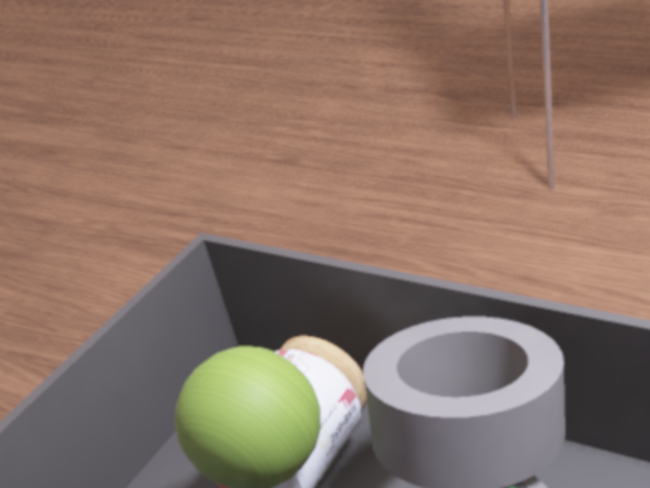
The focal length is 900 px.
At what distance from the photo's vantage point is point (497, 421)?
45.9 centimetres

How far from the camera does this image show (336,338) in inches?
26.34

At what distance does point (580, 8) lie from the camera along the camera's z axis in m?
1.211

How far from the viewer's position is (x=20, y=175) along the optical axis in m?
1.097

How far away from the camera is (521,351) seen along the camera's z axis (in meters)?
0.520

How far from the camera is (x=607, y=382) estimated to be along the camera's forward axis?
55.4 centimetres

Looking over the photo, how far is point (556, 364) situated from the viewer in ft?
1.616

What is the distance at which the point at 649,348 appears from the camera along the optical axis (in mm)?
521
